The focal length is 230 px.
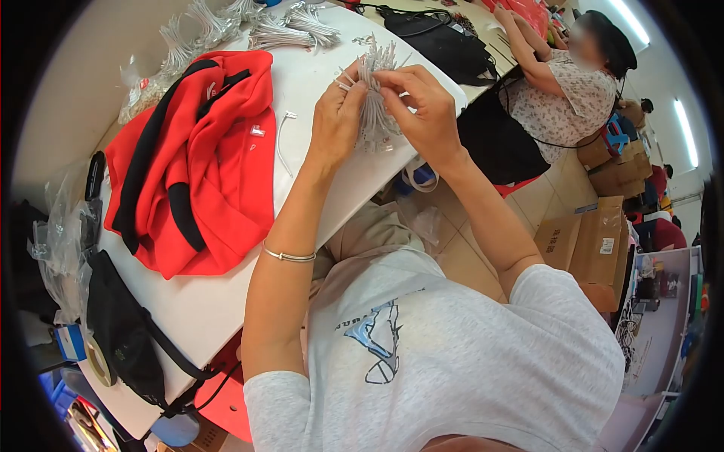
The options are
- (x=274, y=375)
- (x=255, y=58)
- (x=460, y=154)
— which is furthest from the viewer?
(x=255, y=58)

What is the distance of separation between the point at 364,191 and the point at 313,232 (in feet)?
0.34

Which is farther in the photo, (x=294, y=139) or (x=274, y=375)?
(x=294, y=139)

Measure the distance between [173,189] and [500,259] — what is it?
1.563 ft

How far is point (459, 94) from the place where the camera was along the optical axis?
36.9 centimetres

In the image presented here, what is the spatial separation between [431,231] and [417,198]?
0.17 meters

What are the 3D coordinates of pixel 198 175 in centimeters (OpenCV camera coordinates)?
(-22.7, -7.5, 25.0)

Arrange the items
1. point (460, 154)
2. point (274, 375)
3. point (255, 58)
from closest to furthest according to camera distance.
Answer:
point (274, 375) < point (460, 154) < point (255, 58)

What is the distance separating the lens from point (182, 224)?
236mm

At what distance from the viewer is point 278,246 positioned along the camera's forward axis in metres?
0.23

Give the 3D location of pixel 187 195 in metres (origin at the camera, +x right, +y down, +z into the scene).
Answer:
(-0.242, -0.048, 0.246)

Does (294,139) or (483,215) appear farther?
(294,139)

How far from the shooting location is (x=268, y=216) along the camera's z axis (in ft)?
0.95

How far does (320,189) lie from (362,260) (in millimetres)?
295

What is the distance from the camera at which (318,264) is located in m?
0.57

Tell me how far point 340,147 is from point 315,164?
1.27 inches

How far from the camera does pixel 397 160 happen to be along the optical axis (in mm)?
329

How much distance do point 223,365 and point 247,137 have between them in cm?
36.4

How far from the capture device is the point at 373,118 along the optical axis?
28.7 cm

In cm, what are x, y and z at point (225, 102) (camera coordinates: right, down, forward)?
(-18.3, -16.8, 23.0)

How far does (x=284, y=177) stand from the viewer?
0.30m

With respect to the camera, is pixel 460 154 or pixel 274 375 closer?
pixel 274 375

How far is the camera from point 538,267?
241 mm
